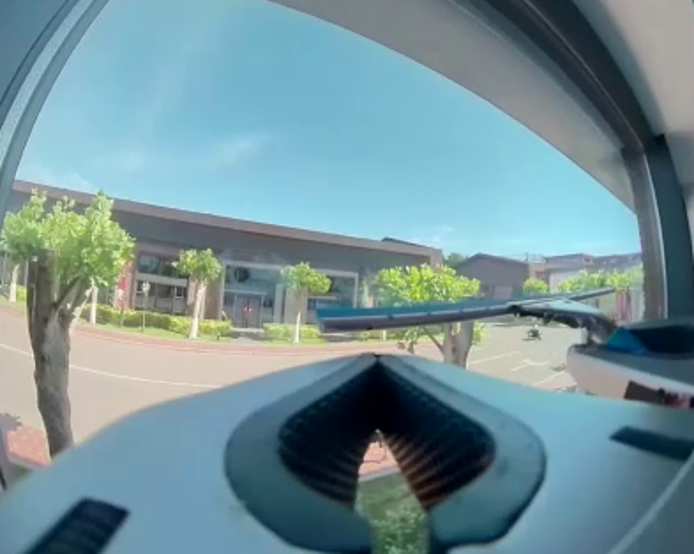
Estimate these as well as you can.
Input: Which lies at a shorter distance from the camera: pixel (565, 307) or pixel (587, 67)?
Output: Looks like pixel (565, 307).
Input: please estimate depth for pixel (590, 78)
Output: Looks like 16.4 inches.
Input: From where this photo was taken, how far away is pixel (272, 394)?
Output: It's 3.2 inches away.
